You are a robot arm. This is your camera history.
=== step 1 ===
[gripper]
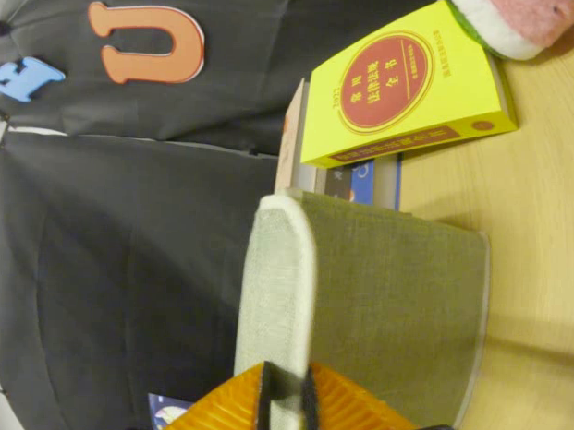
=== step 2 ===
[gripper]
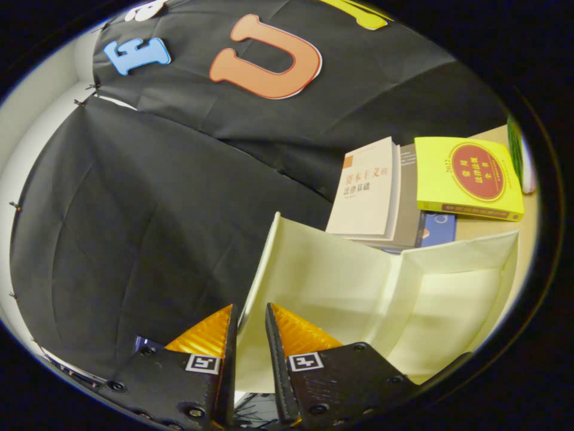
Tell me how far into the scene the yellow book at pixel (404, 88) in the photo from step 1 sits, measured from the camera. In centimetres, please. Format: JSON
{"estimate_cm": 23.7}
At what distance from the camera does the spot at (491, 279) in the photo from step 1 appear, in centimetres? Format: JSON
{"estimate_cm": 19.0}
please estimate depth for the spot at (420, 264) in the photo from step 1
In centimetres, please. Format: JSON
{"estimate_cm": 16.3}
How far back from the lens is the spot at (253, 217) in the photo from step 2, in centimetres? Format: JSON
{"estimate_cm": 71.5}
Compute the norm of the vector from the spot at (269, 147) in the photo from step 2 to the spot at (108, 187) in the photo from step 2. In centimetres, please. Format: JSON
{"estimate_cm": 64.9}
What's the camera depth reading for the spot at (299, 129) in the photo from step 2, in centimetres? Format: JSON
{"estimate_cm": 55.3}
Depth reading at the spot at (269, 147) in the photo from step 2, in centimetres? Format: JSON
{"estimate_cm": 67.2}
